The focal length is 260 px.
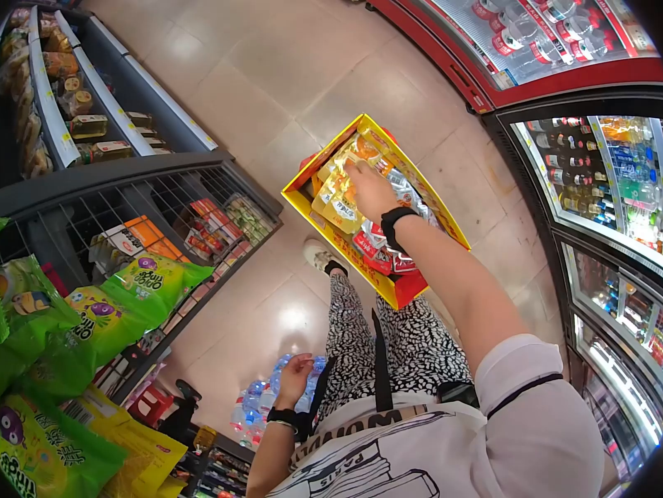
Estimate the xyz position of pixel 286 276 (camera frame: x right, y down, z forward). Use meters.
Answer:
(-0.214, 0.133, 1.201)

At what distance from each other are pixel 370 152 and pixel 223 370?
1.62 metres

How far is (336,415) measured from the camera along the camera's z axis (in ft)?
1.13

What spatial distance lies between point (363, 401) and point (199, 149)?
3.216ft

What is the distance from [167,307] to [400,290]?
0.46m

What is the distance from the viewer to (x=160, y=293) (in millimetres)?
252

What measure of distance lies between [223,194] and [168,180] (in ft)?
0.81

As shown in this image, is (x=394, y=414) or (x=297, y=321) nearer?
(x=394, y=414)

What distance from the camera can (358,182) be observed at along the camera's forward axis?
45.1 centimetres

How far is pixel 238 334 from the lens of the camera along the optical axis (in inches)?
52.66

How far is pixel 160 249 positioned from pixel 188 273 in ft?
0.48

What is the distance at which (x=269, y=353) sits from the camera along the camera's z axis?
4.598ft

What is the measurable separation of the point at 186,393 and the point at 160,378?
25.0 centimetres

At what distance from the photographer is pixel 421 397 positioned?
0.31 m

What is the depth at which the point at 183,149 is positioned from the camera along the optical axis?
0.84 meters

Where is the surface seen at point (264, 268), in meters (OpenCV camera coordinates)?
(-0.317, 0.093, 1.188)

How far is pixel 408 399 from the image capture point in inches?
12.10

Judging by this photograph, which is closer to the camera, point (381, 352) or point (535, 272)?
point (381, 352)

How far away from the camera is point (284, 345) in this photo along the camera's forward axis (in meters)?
1.37

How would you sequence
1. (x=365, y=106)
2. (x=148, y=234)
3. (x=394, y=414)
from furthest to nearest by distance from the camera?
(x=365, y=106) > (x=148, y=234) > (x=394, y=414)

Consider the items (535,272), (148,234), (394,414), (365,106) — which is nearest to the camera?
(394,414)

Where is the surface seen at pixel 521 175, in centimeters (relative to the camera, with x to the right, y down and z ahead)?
(84.5, -32.1, 85.9)
